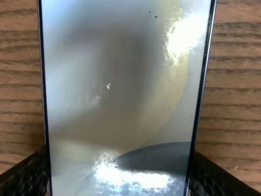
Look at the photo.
Q: Checking: how far is the phone at (120, 81) from my camera right now?
(A) 4.0 centimeters
(B) 8.6 centimeters
(C) 1.9 centimeters
(D) 0.9 centimeters
A: B
